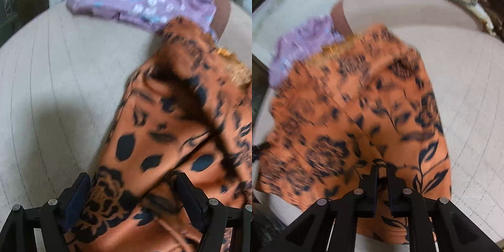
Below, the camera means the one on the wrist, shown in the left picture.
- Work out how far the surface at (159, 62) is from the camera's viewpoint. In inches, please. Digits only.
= 6.8
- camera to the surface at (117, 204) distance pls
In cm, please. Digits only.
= 9.3
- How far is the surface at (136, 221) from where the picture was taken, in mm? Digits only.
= 91
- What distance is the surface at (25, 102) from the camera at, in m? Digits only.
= 0.140
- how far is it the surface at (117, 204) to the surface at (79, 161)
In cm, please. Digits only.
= 5.8
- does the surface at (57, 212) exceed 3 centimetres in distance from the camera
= Yes.
